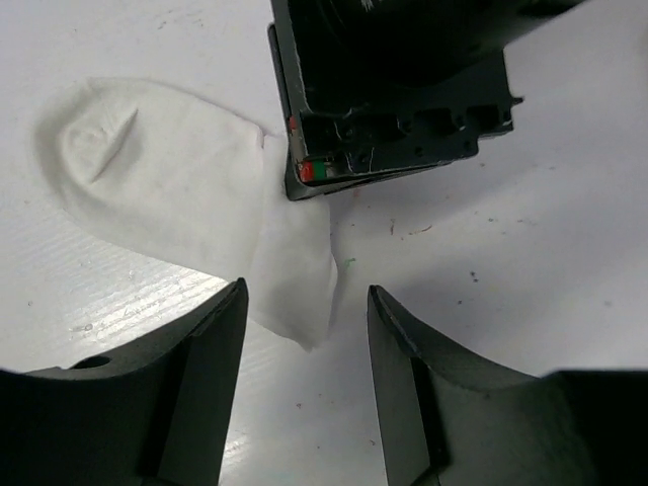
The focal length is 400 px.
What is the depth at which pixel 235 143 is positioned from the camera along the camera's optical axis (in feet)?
0.727

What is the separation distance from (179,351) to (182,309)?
0.445ft

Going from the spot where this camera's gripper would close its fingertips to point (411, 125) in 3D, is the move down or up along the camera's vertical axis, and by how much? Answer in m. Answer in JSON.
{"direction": "up", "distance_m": 0.053}

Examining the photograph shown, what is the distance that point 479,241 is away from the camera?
21.8cm

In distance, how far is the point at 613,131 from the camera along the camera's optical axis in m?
0.226

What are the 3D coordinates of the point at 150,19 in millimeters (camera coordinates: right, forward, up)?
(-101, 229, 132)

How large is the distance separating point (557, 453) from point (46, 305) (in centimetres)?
24.4

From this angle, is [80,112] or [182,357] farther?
[80,112]

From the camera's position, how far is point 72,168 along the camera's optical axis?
21.9 centimetres

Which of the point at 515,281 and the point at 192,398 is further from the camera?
the point at 515,281

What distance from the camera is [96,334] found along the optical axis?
0.687 feet

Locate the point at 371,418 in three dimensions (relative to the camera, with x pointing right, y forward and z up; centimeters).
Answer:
(2.6, 20.9, -9.2)

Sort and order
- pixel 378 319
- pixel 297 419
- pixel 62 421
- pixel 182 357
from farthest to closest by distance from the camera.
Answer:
pixel 297 419
pixel 378 319
pixel 182 357
pixel 62 421

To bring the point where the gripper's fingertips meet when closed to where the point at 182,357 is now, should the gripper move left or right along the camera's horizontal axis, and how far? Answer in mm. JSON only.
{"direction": "left", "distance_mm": 24}

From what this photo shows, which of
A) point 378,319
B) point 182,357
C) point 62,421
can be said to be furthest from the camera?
point 378,319

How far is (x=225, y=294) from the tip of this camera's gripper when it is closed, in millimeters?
33

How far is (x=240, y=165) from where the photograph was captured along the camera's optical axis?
22.0cm

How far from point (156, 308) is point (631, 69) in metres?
0.304

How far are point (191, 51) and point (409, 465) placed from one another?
0.771 feet

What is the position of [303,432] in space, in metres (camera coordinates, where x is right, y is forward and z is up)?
(-0.010, 0.206, -0.098)

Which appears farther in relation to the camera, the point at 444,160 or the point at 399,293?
the point at 399,293

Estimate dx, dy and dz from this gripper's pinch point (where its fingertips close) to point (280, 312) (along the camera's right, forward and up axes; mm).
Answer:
(-16, 61, -18)

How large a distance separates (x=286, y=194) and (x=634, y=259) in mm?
196

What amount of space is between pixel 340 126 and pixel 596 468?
0.303ft

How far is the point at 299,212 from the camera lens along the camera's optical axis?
8.44 inches

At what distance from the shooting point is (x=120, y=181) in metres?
0.218

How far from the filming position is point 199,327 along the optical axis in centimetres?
9.9
